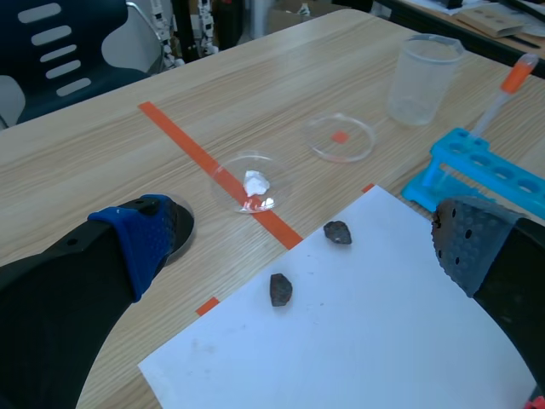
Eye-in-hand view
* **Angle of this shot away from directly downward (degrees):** 41
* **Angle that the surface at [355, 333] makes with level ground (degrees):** 1
